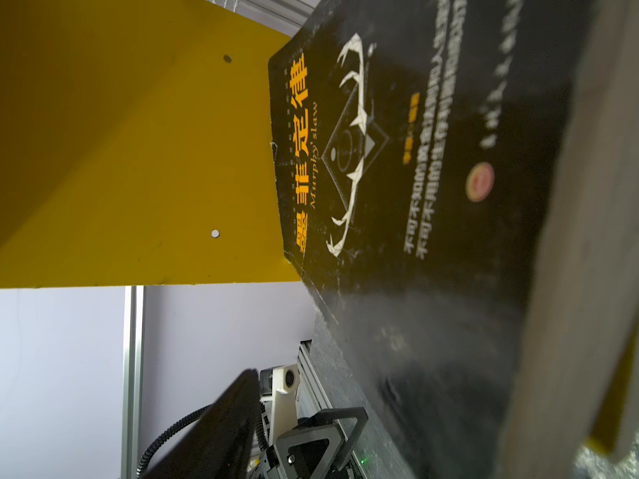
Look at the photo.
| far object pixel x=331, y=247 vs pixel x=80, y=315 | pixel x=80, y=315 |
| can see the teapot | NO |
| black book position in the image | x=415, y=166 |
